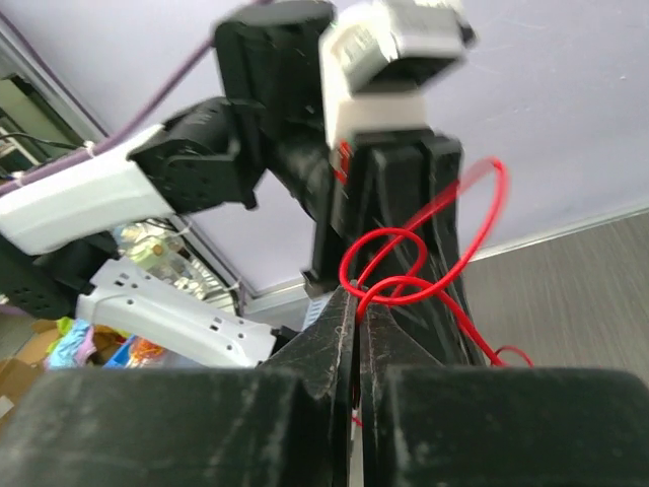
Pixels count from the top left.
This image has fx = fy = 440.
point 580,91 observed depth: 54 centimeters
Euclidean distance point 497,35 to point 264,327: 45 centimeters
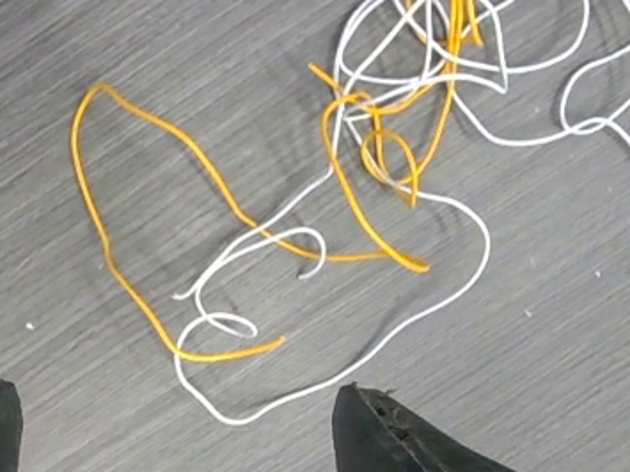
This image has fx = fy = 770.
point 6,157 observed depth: 27 centimeters
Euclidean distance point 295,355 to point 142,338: 6 centimeters
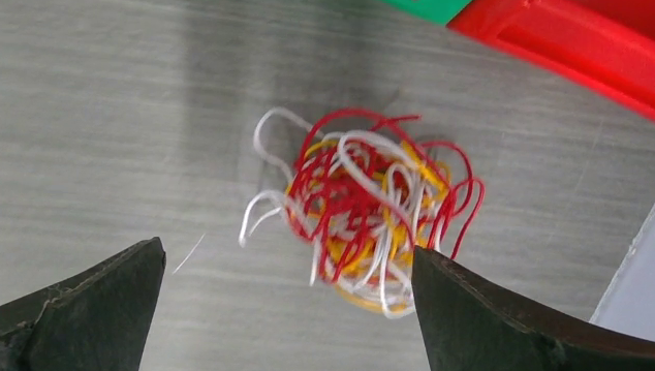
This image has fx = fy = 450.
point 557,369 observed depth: 7 centimeters
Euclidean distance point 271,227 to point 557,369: 17 centimeters
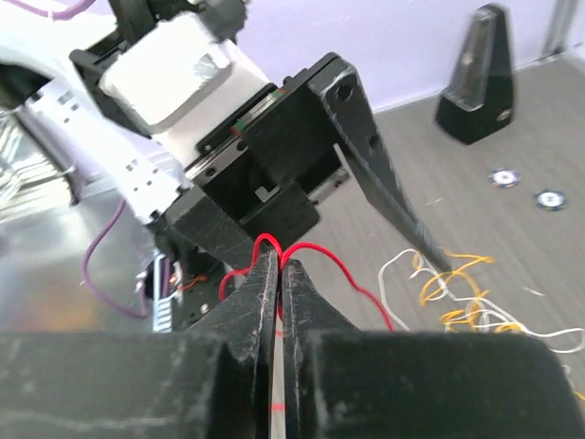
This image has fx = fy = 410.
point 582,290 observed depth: 50 centimeters
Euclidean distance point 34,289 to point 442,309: 65 centimeters
